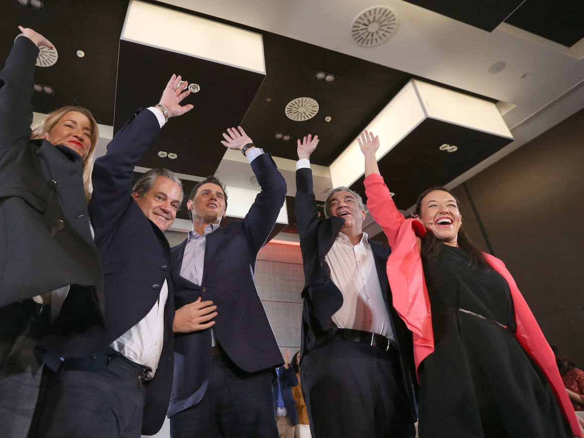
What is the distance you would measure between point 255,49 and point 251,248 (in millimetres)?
2501

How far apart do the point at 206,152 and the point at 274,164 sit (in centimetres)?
280

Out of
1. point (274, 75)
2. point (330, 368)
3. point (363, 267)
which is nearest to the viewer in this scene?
point (330, 368)

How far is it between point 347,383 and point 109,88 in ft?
13.5

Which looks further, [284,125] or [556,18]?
[284,125]

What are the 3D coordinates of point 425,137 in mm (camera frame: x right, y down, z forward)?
(1501, -920, 4216)

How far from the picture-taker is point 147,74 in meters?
3.27

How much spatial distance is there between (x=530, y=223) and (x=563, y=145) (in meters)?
1.07

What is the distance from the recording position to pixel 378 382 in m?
1.52

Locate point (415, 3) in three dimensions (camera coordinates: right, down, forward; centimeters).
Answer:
(101, -176, 306)

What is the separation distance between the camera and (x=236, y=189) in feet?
19.3

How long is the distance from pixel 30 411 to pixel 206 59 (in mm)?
2990

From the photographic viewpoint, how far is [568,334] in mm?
4532

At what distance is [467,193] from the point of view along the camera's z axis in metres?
6.09

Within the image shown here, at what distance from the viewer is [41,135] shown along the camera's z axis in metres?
1.19

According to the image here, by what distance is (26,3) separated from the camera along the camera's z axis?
317 cm

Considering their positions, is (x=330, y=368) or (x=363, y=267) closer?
(x=330, y=368)

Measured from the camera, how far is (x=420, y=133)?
4.15 meters

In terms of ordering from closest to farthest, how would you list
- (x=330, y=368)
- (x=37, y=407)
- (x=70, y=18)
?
(x=37, y=407)
(x=330, y=368)
(x=70, y=18)

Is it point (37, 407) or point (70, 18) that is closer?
point (37, 407)

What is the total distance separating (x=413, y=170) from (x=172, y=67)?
10.4ft

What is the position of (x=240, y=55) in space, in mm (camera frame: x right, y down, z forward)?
(-475, -1514, 3446)

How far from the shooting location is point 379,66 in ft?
13.2
